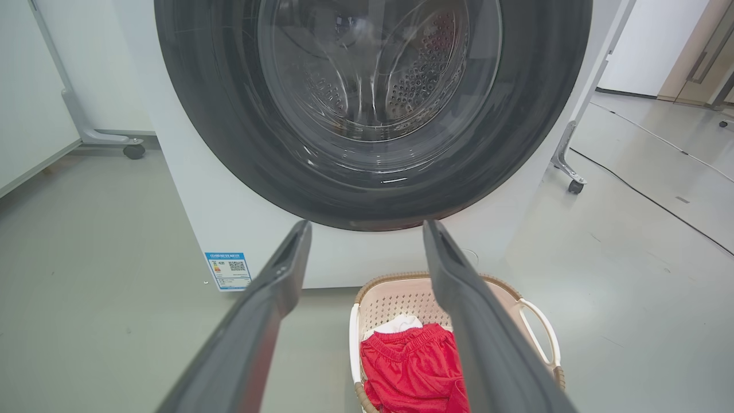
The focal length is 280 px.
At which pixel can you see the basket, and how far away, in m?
(395, 295), 0.508 m

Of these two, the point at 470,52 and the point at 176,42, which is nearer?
the point at 176,42

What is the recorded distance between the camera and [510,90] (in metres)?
0.357

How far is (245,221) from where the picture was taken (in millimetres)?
463

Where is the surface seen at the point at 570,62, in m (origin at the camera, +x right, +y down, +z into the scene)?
(0.246, -0.189, 0.331)

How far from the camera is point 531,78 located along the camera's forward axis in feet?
1.128

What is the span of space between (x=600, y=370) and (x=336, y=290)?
55.1 cm

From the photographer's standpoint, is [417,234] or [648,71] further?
[648,71]

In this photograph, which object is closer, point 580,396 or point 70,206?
point 580,396

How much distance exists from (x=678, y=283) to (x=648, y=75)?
9.117 ft

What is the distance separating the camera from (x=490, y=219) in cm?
51.9

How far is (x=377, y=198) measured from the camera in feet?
1.409

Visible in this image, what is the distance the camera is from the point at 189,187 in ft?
1.363

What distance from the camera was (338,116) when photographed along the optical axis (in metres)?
0.408

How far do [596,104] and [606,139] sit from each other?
898 millimetres

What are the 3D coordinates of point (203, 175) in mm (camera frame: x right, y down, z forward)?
(-237, -62, 404)

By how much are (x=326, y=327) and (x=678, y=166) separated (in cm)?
192.8

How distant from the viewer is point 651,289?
693 mm
